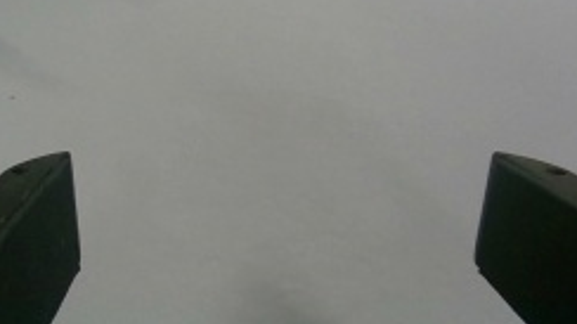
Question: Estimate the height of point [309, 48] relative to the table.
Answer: 0.000 meters

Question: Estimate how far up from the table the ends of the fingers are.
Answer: 0.049 meters

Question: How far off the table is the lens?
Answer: 0.145 meters

